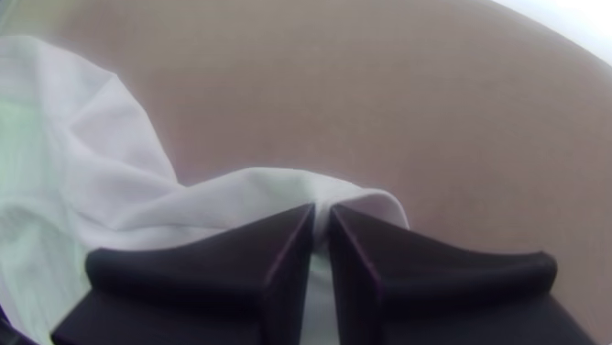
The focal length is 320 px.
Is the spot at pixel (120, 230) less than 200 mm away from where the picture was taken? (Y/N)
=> Y
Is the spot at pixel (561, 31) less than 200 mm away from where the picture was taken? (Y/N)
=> Y
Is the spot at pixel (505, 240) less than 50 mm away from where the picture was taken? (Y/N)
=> N
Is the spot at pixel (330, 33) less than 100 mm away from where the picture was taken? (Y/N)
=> N
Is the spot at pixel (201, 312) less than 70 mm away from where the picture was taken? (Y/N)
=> Y
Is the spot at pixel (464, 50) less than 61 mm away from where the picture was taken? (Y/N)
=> N
